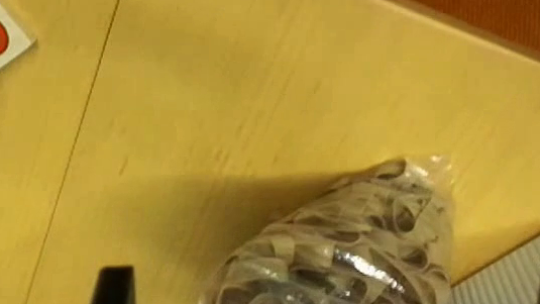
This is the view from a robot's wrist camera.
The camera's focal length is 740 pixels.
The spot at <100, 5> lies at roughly 48.8 cm from the camera.
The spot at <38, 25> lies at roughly 49.7 cm from the camera.
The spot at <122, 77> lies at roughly 51.1 cm from the camera.
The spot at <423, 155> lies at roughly 52.5 cm from the camera.
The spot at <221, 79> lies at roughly 50.8 cm from the camera.
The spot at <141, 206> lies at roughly 55.9 cm from the camera.
